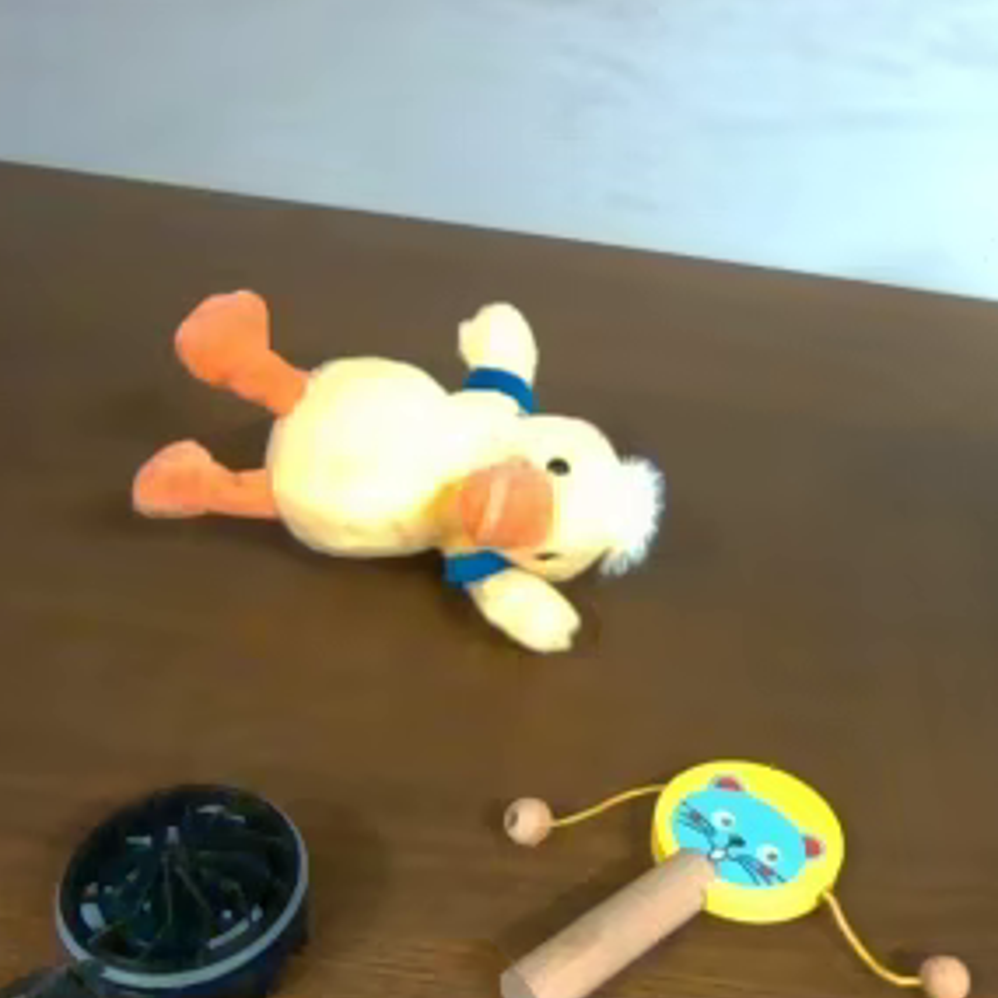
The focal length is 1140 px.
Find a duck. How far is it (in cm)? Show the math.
Position in the image: (414, 470)
Edge pixels: (181, 359), (658, 524)
Apparent size = sqrt((658 - 181)^2 + (524 - 359)^2) = 505 px
Real size ≈ 15.3 cm
Depth = focal length * real size / apparent size = 1140 * 15.3 / 505 = 34.5 cm
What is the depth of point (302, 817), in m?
0.29
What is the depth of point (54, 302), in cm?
47.8
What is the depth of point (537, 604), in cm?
33.9
